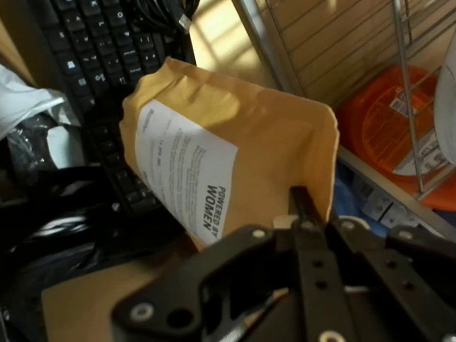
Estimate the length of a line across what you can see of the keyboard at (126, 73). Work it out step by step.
Real size ≈ 14.5 cm
Opposite edges: (71, 106), (189, 36)
Size in pixels = sqrt((189 - 71)^2 + (106 - 36)^2) = 137 px
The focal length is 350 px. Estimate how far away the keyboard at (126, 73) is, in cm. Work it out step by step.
Distance = focal length * real size / size in pixels = 350 * 14.5 / 137 = 37.0 cm
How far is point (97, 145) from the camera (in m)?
0.403
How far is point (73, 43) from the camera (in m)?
0.335
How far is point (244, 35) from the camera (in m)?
0.445
